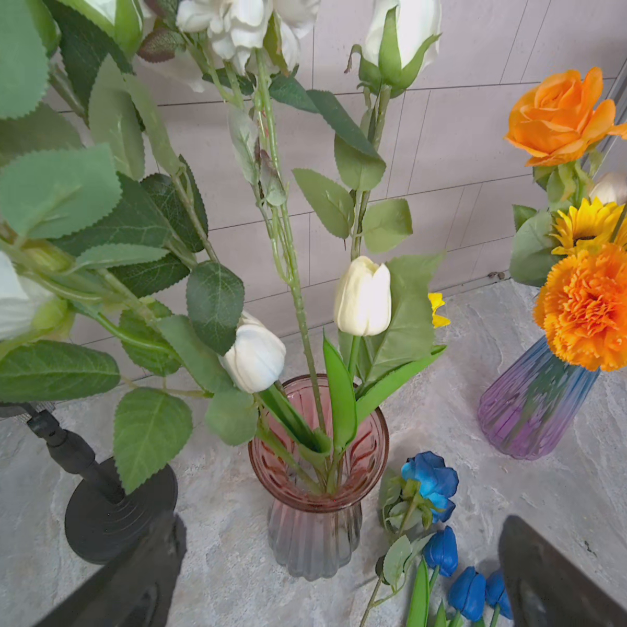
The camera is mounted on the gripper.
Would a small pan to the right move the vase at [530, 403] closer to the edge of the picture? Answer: no
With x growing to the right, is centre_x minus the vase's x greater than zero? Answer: no
